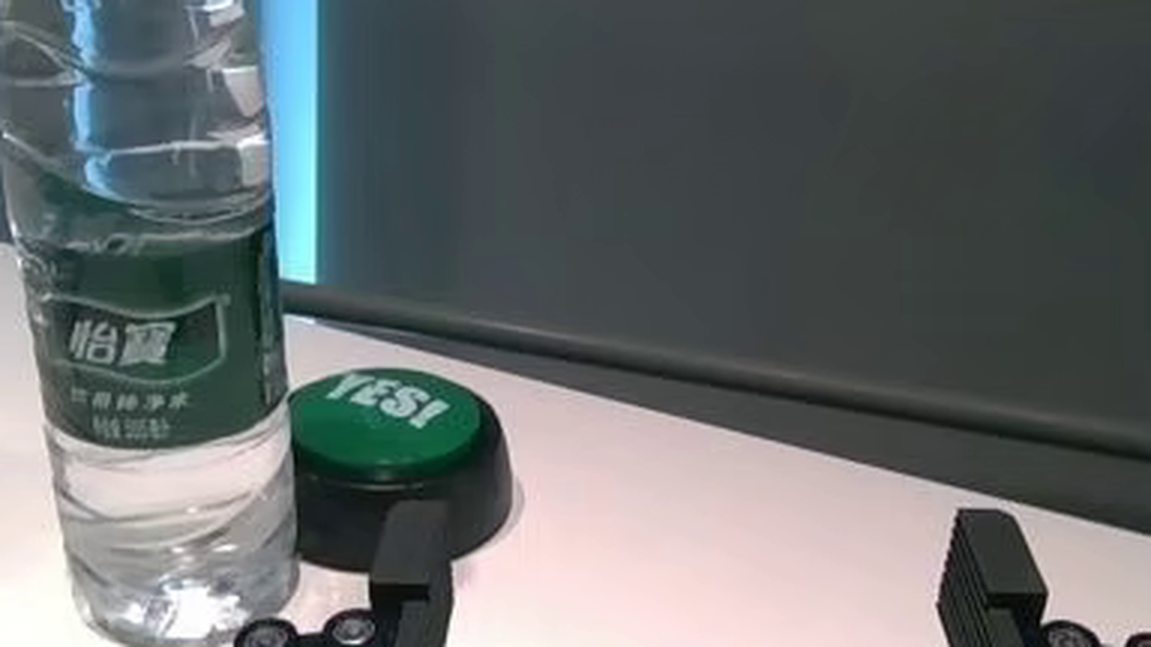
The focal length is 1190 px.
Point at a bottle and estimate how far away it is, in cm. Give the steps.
Position in the image: (130, 112)
Opposite edges: (8, 202), (268, 174)
Apparent size = sqrt((268 - 8)**2 + (202 - 174)**2) = 262 px
True size ~ 5.9 cm
Depth = focal length * true size / apparent size = 1190 * 5.9 / 262 = 26.8 cm
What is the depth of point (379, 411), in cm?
38.2
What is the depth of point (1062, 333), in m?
0.921
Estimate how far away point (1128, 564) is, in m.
0.415
